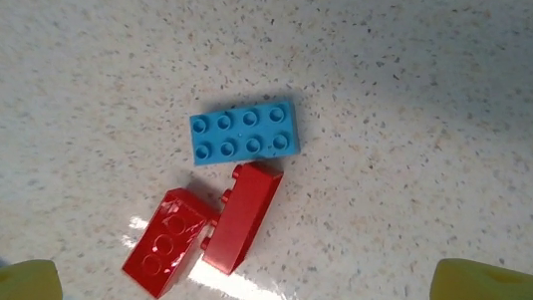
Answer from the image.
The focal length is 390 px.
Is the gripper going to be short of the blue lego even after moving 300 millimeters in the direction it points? no
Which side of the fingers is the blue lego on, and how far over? right 6 millimeters
